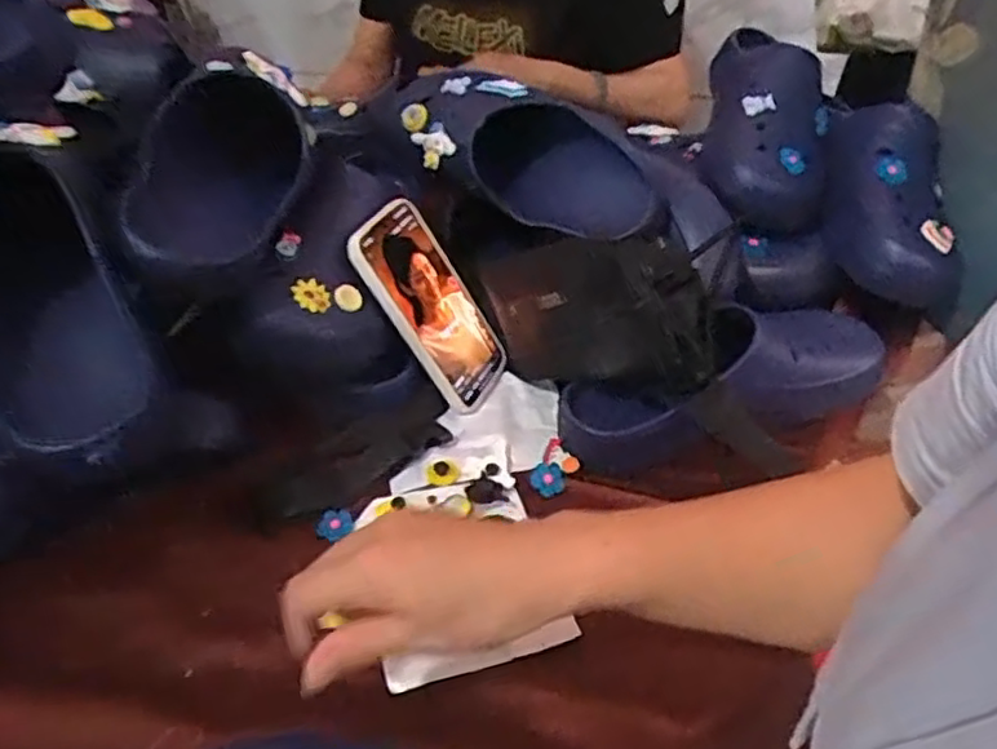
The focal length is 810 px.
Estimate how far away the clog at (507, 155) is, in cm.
70.8
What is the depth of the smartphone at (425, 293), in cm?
63.6
